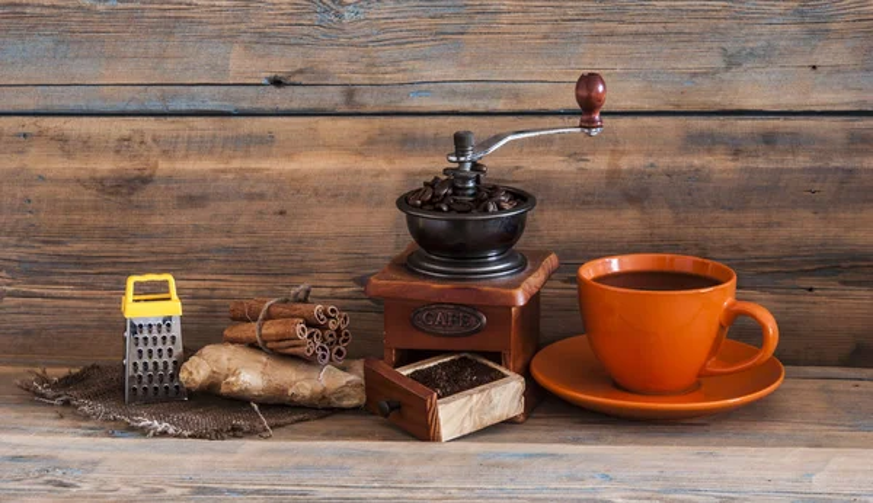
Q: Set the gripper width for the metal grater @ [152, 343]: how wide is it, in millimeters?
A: 34 mm
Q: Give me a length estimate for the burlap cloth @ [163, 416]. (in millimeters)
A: I'd say 192 mm.
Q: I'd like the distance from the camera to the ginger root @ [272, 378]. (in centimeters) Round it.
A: The ginger root @ [272, 378] sits about 113 cm away.
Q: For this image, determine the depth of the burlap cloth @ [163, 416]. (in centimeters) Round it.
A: That's 112 cm.
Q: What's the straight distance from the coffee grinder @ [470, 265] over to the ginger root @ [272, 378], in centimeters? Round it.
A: Best guess: 14 cm.
